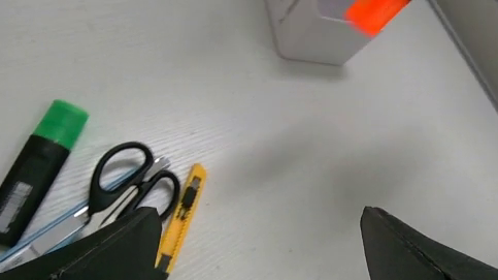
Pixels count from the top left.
**Scanning the camera image from right to left, does the scissors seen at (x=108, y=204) show up earlier than the gripper?**
No

**A person stands in front of the camera, facing it. Which of their hands, left or right, is farther from the scissors?**
Left

